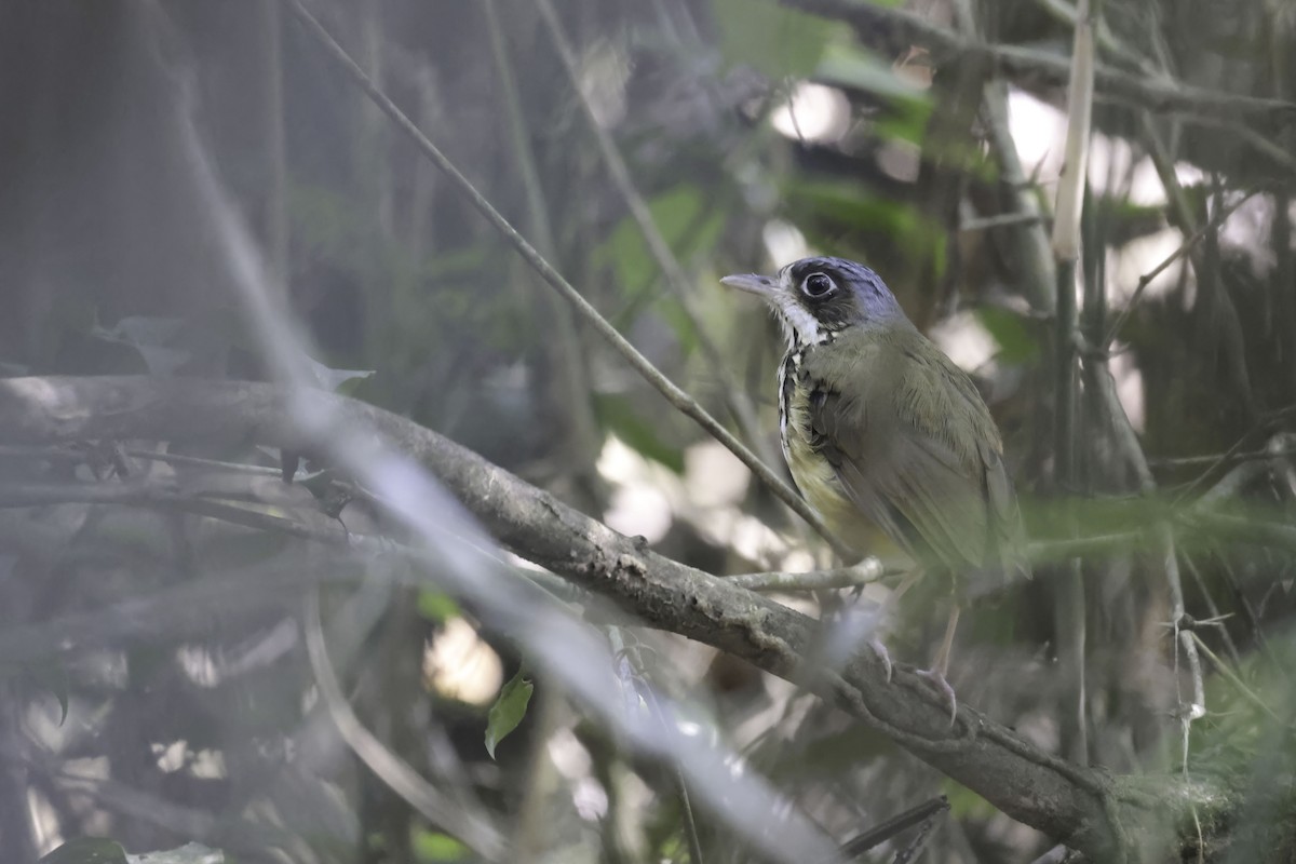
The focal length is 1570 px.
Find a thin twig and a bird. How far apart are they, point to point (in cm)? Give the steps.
Thin twig: at (389, 759), depth ~ 41.0 cm
Bird: at (888, 432), depth ~ 41.4 cm
Gap in the image plane ~ 15.6 cm
Depth gap = 41.4 - 41.0 = 0.4 cm
Distance = sqrt(gap in the image plane**2 + depth gap**2) = sqrt(15.6**2 + 0.4**2) = 15.6 cm
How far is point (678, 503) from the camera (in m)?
0.541
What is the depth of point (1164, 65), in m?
0.456
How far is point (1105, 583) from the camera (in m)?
0.449
